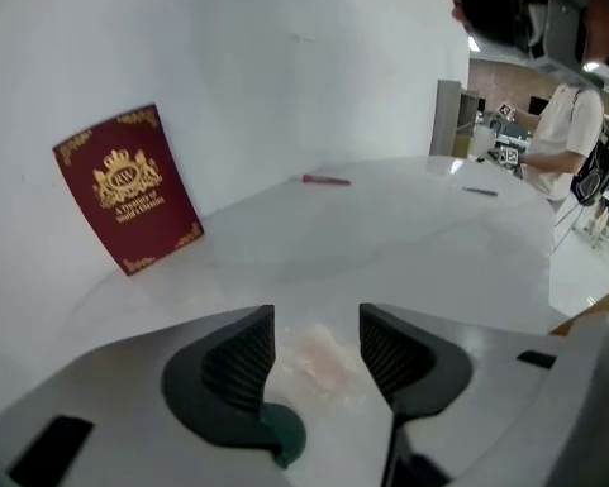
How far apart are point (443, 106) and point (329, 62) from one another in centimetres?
85.0

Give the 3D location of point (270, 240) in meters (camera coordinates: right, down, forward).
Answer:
(-0.053, -0.003, 0.295)

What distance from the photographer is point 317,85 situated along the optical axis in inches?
13.96

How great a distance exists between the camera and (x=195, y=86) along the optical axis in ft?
0.754

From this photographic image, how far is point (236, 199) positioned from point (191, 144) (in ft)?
0.467

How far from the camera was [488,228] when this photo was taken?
0.246 metres

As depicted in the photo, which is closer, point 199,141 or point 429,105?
point 199,141

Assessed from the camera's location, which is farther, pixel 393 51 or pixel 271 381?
pixel 393 51

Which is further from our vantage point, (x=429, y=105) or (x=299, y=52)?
(x=429, y=105)

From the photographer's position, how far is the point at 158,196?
242mm

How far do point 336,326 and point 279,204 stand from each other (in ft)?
0.844

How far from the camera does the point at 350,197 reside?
1.187 ft

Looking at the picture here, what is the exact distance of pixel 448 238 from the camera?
247 millimetres

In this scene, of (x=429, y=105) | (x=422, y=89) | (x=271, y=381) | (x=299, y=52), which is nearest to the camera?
(x=271, y=381)

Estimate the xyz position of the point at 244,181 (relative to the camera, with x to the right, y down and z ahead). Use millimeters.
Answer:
(-128, -129, 383)

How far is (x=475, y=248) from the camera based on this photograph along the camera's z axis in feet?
0.736

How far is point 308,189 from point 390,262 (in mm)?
244

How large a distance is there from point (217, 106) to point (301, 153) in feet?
0.727

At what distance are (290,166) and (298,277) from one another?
0.976 ft

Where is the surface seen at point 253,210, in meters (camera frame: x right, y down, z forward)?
(-0.099, -0.063, 0.363)

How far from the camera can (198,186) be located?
12.92 inches

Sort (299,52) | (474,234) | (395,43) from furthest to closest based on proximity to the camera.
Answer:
(395,43)
(299,52)
(474,234)

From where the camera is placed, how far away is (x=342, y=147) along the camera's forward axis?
500 mm
